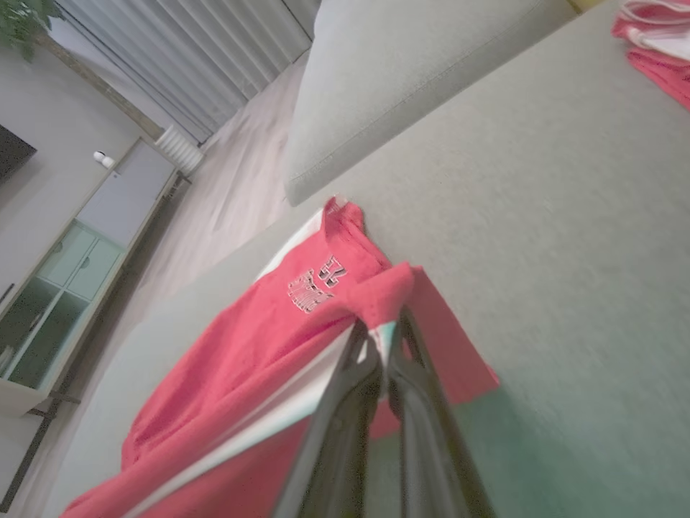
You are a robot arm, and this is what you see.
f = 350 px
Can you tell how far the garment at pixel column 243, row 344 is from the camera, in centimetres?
Roughly 31 centimetres.
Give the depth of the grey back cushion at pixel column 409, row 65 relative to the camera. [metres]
About 0.59 metres from the camera.
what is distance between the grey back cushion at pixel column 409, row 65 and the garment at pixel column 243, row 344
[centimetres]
The distance is about 51 centimetres.
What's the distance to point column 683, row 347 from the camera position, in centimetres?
Close to 13 centimetres.
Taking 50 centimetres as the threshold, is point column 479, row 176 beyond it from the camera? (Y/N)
N
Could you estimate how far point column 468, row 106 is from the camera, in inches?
Close to 13 inches.
